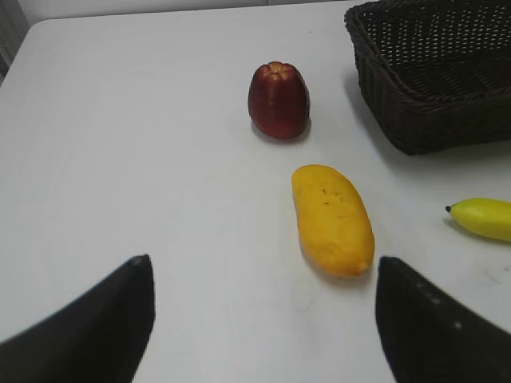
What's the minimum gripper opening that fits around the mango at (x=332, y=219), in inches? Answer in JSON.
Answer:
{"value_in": 2.5}
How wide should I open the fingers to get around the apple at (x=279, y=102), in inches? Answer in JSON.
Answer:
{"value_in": 2.8}
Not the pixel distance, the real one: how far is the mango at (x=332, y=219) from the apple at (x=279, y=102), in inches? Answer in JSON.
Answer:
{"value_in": 6.6}
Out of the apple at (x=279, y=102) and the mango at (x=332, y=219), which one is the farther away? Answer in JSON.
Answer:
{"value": "apple"}
